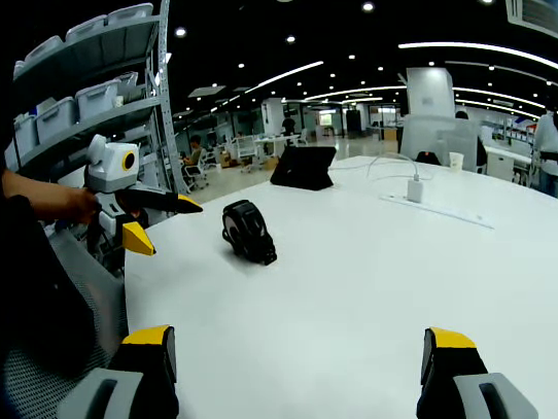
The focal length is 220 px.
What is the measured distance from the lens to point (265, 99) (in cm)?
537.7

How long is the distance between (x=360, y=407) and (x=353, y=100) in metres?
5.888

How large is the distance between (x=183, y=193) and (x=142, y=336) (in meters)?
1.095

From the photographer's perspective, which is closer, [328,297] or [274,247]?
[328,297]

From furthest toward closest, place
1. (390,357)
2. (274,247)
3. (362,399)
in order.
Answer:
(274,247)
(390,357)
(362,399)

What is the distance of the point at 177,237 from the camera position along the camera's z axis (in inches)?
18.89

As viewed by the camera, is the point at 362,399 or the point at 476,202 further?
the point at 476,202

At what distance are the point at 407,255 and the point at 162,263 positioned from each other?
0.432 meters

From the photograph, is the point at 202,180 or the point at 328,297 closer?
the point at 328,297

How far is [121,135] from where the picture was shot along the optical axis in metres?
1.649

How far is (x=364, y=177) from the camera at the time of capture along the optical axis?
2.278 feet

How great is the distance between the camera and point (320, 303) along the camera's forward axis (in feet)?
0.752

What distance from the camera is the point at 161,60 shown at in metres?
0.771

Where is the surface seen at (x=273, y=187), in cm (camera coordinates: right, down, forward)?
(-1.9, -7.1, 72.0)

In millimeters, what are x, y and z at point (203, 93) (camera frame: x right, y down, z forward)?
(-2036, -3055, 4915)

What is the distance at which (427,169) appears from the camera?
74.4cm

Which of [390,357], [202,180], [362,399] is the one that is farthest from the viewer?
[202,180]

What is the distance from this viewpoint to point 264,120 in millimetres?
5459

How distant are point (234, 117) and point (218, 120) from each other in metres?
0.437

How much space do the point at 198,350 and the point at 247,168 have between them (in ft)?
15.307

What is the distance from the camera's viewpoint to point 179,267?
353 millimetres

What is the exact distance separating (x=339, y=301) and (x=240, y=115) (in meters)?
6.073

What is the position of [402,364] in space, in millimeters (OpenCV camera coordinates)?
(105, 136, 132)
